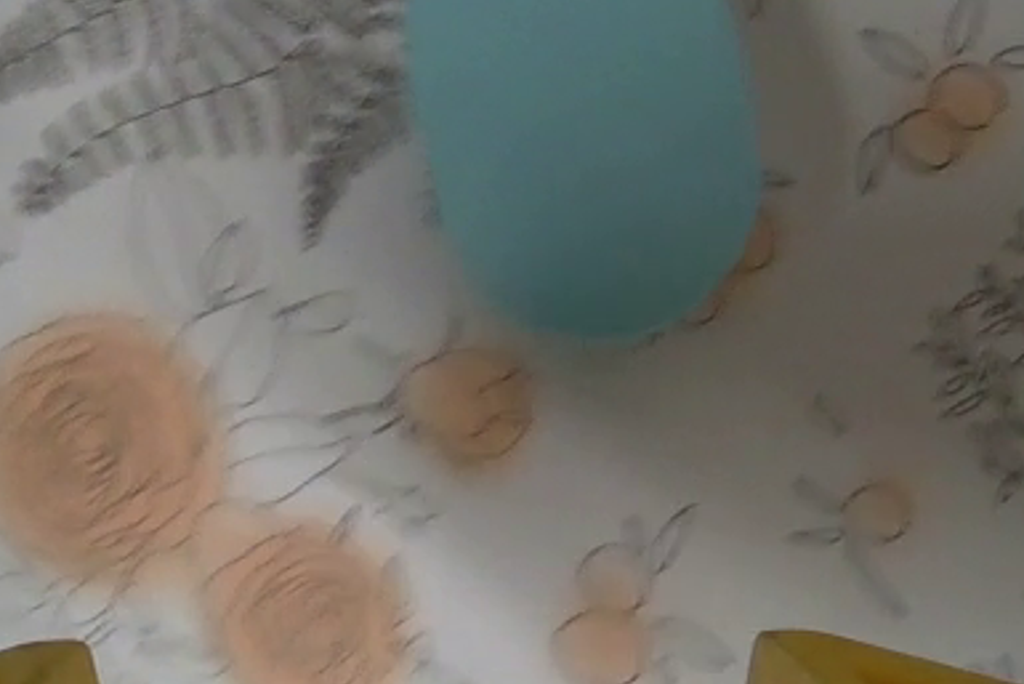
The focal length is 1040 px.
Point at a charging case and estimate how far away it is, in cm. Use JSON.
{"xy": [578, 105], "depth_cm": 12.6}
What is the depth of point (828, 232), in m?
0.14
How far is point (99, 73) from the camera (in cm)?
16.1
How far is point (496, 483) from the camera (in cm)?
14.9
